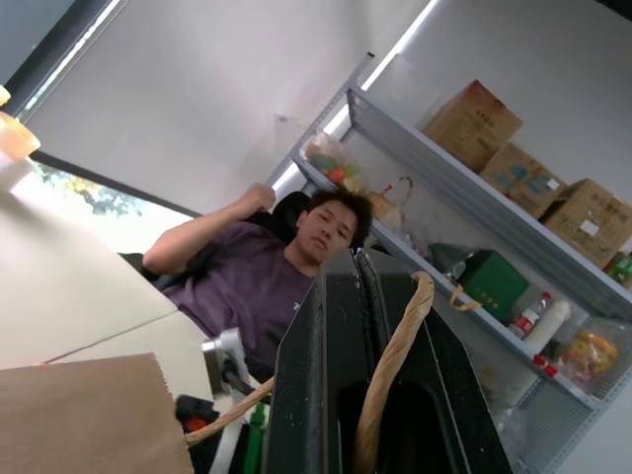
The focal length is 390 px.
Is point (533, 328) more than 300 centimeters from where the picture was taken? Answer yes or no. No.
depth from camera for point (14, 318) The camera is 38.4 centimeters from point (14, 318).
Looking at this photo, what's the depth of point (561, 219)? About 142.1 centimeters.
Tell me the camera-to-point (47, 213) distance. Estimated at 60.8 centimeters.
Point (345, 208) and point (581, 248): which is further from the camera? Point (581, 248), it's more distant.
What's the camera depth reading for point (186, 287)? About 97.7 centimeters from the camera.
